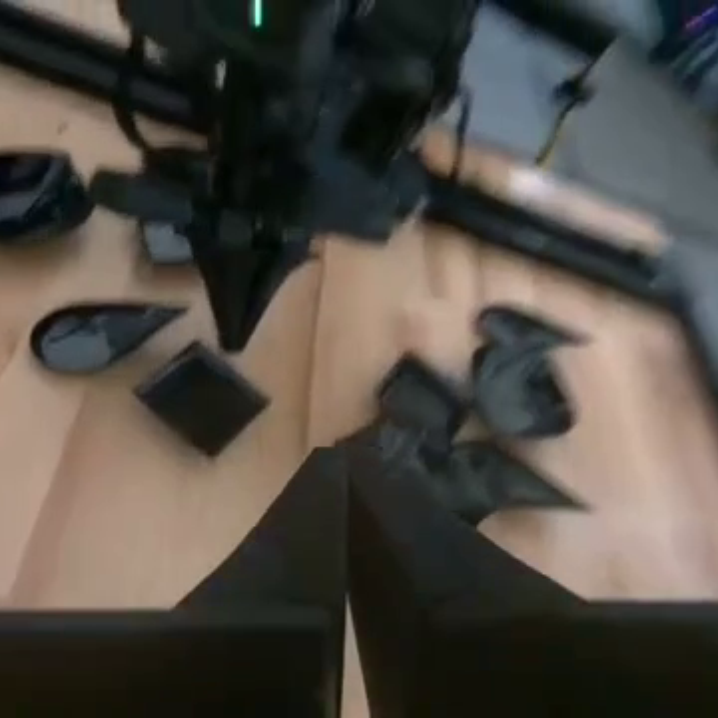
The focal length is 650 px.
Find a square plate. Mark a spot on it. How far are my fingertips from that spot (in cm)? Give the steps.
Where the fingertips would meet: pixel (344, 473), depth ≈ 10.9 cm
Square plate: pixel (196, 391), depth ≈ 40.0 cm
Ahead = object depth − fingertip depth = 40.0 − 10.9 = 29.1 cm
Right of the fingertips ≈ -6.3 cm
Down from the fingertips ≈ -0.1 cm
Straight-line distance = √(ahead² + right² + down²) = √(29.1² + (-6.3)² + (-0.1)²) = 29.8 cm
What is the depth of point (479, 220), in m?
0.626
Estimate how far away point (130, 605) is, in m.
0.315
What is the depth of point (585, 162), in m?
3.005
